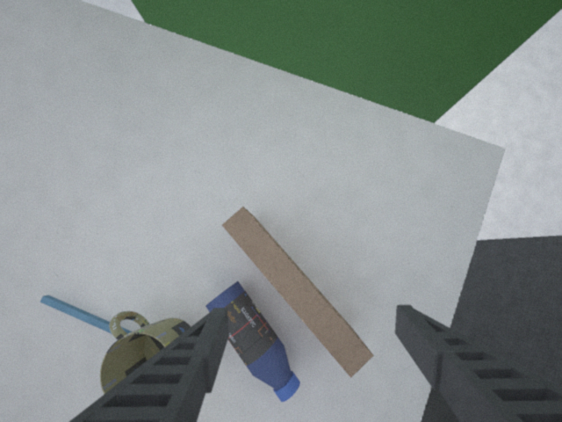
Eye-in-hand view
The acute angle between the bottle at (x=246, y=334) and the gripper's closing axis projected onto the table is 53°.
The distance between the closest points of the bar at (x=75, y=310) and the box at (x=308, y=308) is 18.8 cm.
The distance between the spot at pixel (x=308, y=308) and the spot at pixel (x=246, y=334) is 8.5 cm.
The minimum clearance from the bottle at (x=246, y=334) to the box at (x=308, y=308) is 3.8 cm.
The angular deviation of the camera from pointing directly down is 9°.
